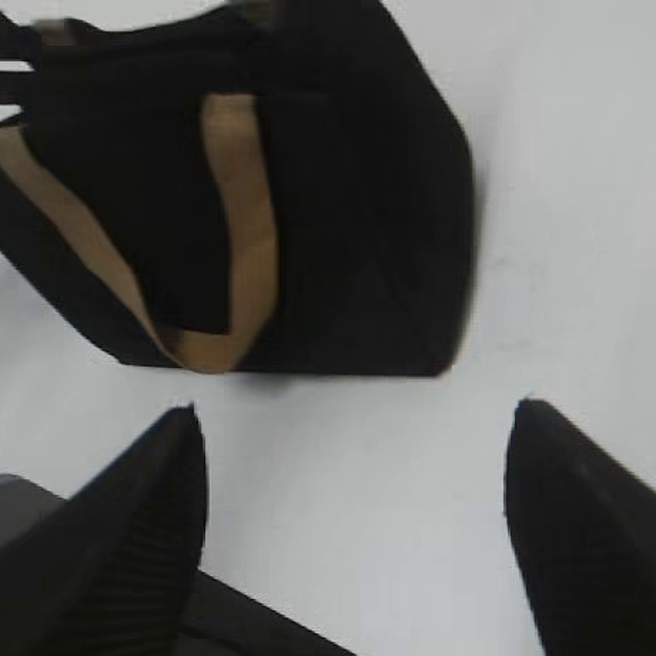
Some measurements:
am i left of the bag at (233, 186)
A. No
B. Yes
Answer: A
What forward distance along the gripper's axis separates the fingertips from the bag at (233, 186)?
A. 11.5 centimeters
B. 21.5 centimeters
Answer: B
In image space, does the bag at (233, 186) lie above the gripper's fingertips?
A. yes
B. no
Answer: A
